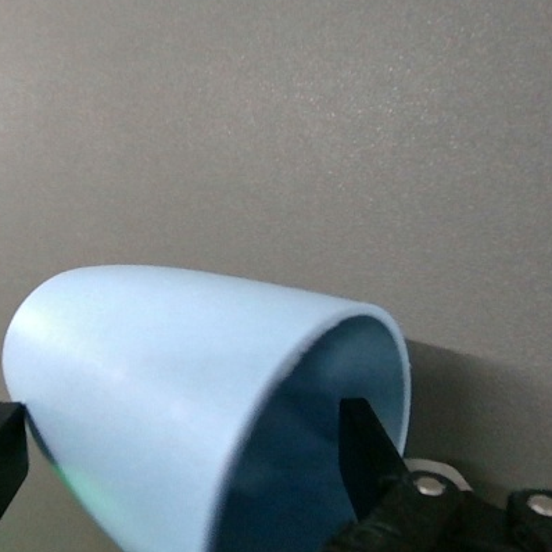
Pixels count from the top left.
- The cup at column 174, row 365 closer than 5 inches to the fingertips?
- Yes.
